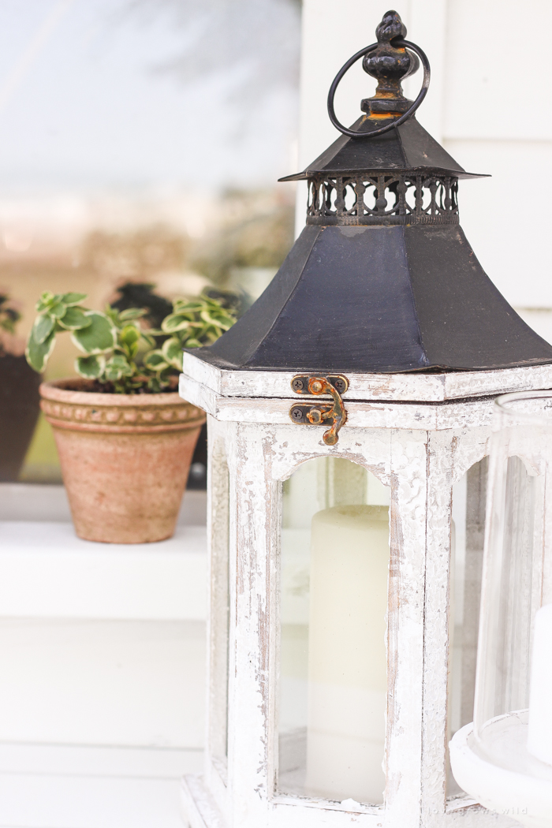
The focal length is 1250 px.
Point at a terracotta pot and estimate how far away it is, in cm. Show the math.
Pixel: (121, 459)
Endpoints: (84, 379), (161, 540)
Size in the image = √((161 - 84)² + (540 - 379)²) = 178 px
Actual size ≈ 15.6 cm
Distance = focal length × actual size / size in the image = 1250 × 15.6 / 178 = 109.6 cm
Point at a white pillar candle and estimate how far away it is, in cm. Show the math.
Pixel: (348, 651)
Endpoints: (345, 798), (350, 508)
Size in the image = √((350 - 345)² + (798 - 508)²) = 290 px
Actual size ≈ 19.0 cm
Distance = focal length × actual size / size in the image = 1250 × 19.0 / 290 = 81.9 cm
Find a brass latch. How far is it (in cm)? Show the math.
Pixel: (320, 408)
Endpoints: (313, 374), (332, 445)
Size in the image = √((332 - 313)² + (445 - 374)²) = 73 px
Actual size ≈ 4.4 cm
Distance = focal length × actual size / size in the image = 1250 × 4.4 / 73 = 75.3 cm
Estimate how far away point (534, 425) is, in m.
0.681
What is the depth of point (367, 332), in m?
0.763
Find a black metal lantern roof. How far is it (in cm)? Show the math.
Pixel: (384, 154)
Endpoints: (280, 179), (483, 176)
Size in the image = √((483 - 280)² + (179 - 176)²) = 203 px
Actual size ≈ 13.1 cm
Distance = focal length × actual size / size in the image = 1250 × 13.1 / 203 = 80.7 cm
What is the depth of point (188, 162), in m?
1.208
